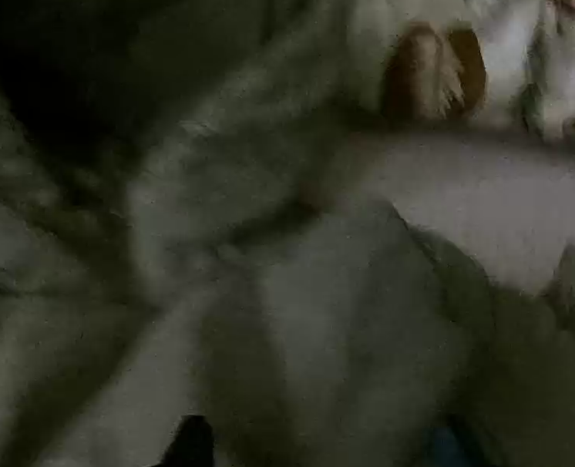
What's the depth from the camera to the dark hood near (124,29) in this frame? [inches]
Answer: 11.3 inches
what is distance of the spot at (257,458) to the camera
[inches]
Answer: 7.0 inches
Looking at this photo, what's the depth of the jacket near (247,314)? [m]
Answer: 0.228 metres
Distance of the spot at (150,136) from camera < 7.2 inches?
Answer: no
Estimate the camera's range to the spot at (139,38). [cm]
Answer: 29.1 centimetres
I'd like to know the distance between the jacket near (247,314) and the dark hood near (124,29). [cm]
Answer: 20.9 centimetres
